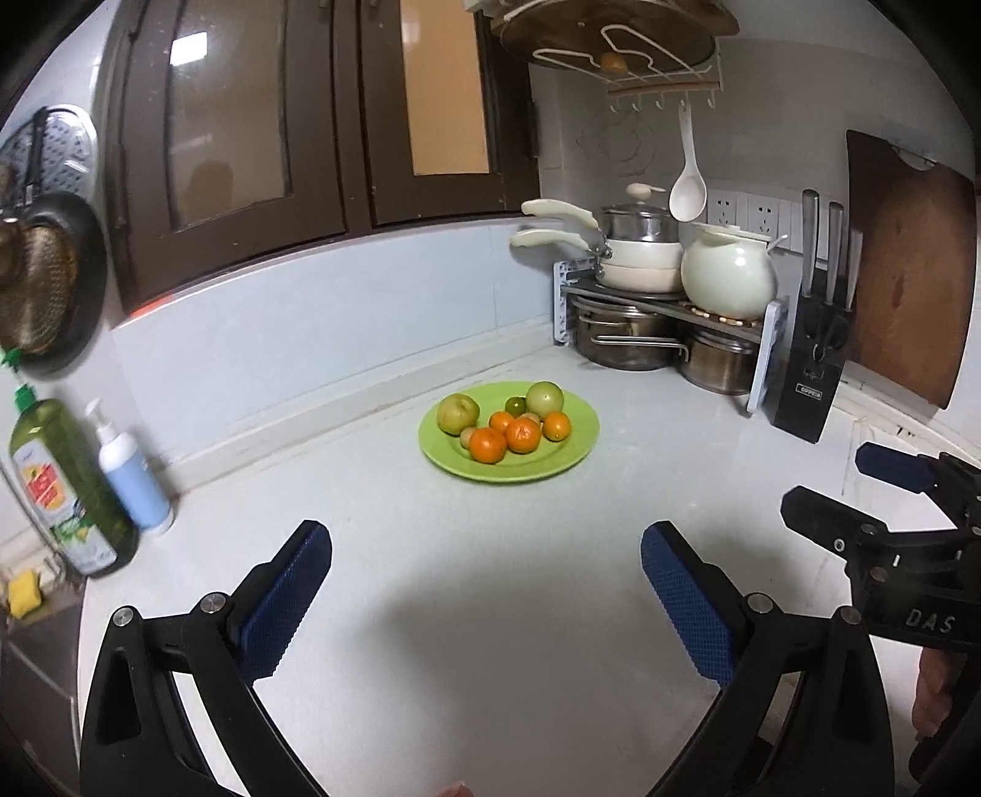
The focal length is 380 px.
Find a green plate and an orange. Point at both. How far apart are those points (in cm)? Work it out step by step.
Green plate: pixel (553, 458), depth ≈ 40.9 cm
Orange: pixel (488, 446), depth ≈ 40.5 cm
Difference across the image ≈ 7.2 cm
Depth difference = 40.9 − 40.5 = 0.4 cm
Distance = √(difference across the image² + depth difference²) = √(7.2² + 0.4²) = 7.2 cm
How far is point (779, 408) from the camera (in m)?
0.422
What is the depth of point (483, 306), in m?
0.629
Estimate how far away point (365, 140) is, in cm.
45.0
